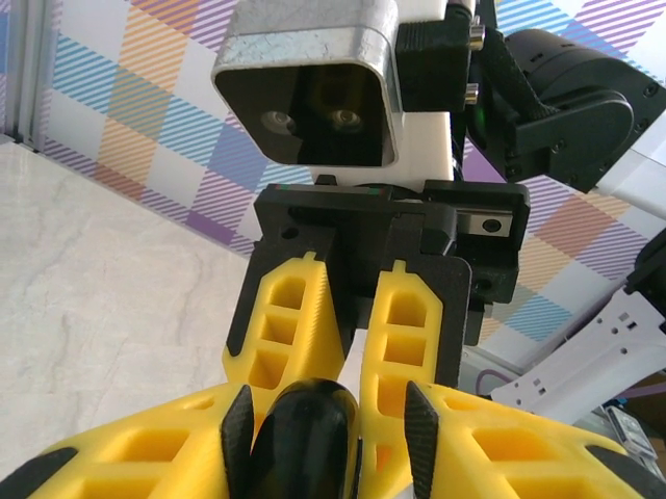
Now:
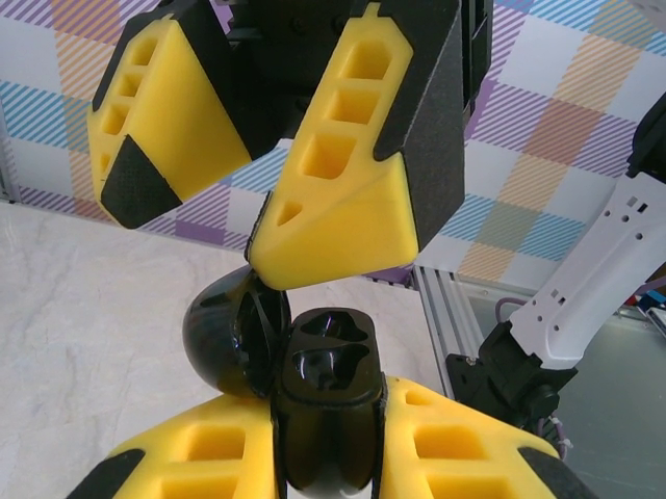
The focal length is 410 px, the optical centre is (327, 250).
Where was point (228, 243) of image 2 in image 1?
[235, 245]
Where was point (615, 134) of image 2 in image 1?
[620, 241]
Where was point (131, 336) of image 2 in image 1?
[128, 318]
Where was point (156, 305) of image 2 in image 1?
[157, 292]
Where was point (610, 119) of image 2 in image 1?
[619, 226]
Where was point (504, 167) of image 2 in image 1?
hidden
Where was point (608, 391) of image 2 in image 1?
hidden
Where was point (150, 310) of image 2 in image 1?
[150, 296]
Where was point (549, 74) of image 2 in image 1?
hidden
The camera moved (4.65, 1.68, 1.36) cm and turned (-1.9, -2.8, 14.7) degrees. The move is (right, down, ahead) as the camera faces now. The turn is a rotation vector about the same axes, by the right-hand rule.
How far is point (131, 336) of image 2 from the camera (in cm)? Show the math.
Same point in image 1: (128, 318)
Lens distortion: small
Corrected for the turn = (128, 318) rotated by (1.9, 2.8, -14.7) degrees = (174, 347)
Disparity in x = 174 - 131 = 43 px
Pixels from centre = 174 - 327 = -153 px
Depth = (focal length * move right - pixels from centre * move ahead) / disparity = (410 * 4.65 - (-153) * 1.36) / 43 = (1906.5 - (-208.08)) / 43 = 2114.58 / 43 = 49.2 cm
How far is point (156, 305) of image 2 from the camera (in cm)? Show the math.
Same point in image 1: (157, 292)
Lens distortion: small
Corrected for the turn = (157, 292) rotated by (1.9, 2.8, -14.7) degrees = (195, 316)
Disparity in x = 195 - 156 = 39 px
Pixels from centre = 195 - 327 = -132 px
Depth = (focal length * move right - pixels from centre * move ahead) / disparity = (410 * 4.65 - (-132) * 1.36) / 39 = (1906.5 - (-179.52)) / 39 = 2086.02 / 39 = 53.5 cm
